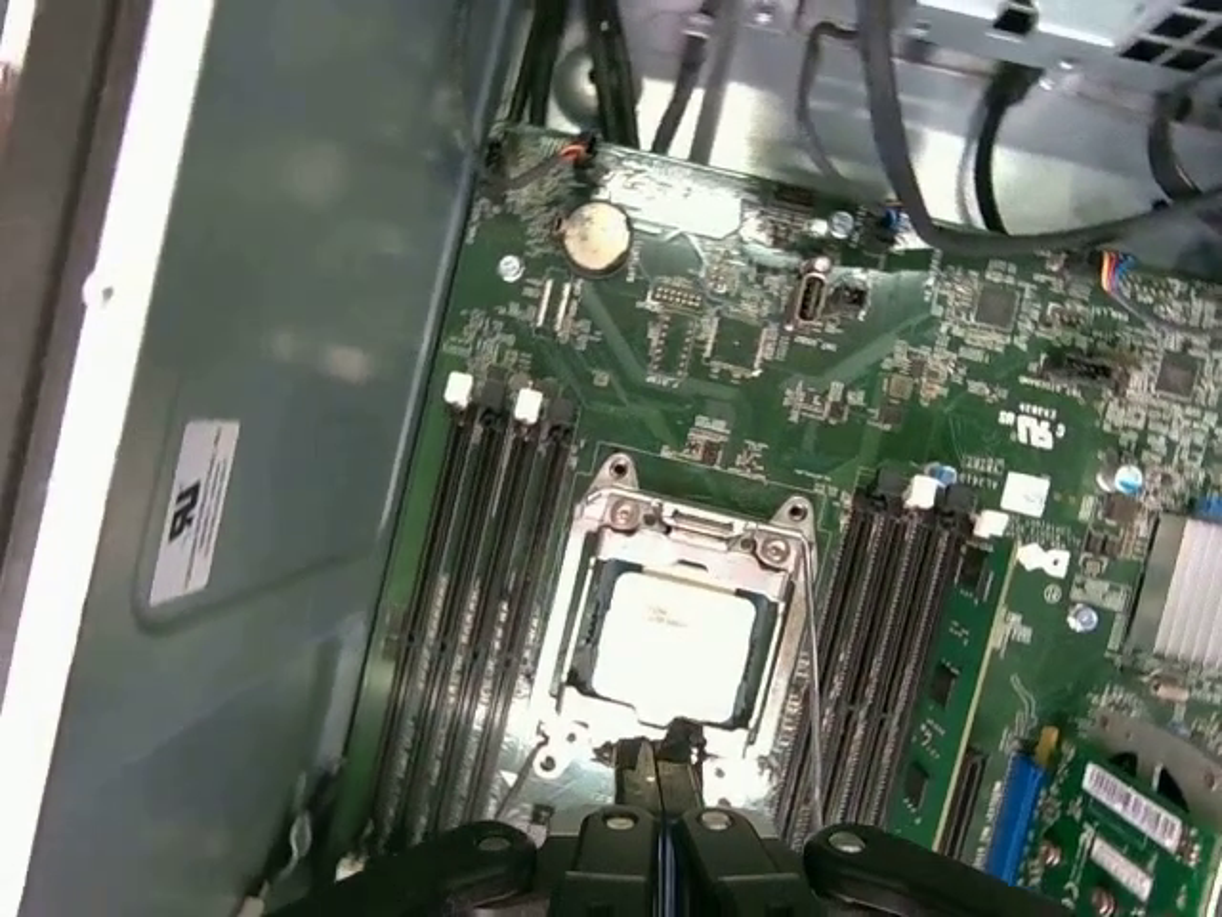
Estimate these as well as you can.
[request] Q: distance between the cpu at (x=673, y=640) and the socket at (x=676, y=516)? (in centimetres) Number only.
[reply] 3.7
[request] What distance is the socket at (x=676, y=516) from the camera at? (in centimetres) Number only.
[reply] 22.7
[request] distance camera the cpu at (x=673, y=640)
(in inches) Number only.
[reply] 8.9
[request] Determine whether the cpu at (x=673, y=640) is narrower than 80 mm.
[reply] yes
